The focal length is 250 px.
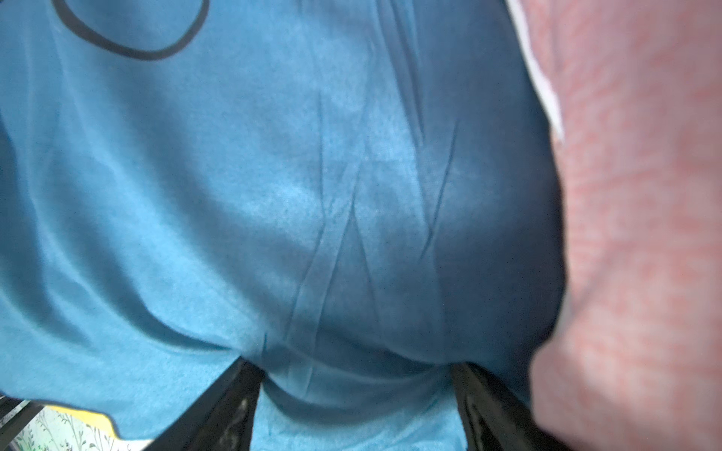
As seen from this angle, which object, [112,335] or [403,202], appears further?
[112,335]

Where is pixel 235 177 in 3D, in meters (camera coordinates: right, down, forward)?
(-0.036, -0.012, 0.074)

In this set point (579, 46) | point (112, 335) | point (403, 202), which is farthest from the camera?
point (112, 335)

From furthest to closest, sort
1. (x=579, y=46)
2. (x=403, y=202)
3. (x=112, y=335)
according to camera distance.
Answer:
(x=112, y=335) → (x=403, y=202) → (x=579, y=46)

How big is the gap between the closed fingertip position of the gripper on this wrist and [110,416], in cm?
12.3

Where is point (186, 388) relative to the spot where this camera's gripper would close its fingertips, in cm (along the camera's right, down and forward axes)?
(-7.2, 1.4, 0.9)

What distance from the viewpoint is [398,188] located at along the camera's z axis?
2.74 inches

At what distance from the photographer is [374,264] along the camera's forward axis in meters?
0.077

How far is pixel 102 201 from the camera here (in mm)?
81

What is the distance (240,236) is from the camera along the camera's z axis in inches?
3.07

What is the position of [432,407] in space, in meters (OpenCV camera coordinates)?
(0.029, 0.067, 0.098)

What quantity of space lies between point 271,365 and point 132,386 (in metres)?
0.068

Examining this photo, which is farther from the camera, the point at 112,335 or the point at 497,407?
the point at 112,335

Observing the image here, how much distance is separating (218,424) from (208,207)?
0.056 meters

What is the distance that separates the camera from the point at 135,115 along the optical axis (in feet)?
0.237

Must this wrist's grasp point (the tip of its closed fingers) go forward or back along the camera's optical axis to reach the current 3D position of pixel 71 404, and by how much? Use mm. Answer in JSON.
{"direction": "forward", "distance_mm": 22}

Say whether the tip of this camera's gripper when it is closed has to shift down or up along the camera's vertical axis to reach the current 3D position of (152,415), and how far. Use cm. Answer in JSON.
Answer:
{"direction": "down", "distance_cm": 3.0}

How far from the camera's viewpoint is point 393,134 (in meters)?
0.066

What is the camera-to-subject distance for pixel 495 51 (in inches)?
2.38

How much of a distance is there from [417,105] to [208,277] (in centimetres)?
8.0

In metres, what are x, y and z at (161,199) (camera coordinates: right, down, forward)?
(-0.059, -0.006, 0.075)

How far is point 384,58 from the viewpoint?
62mm

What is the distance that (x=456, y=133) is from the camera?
65 millimetres

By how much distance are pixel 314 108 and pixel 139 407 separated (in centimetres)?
14.2

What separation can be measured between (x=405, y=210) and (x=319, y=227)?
2.6cm

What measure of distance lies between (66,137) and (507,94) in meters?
0.127
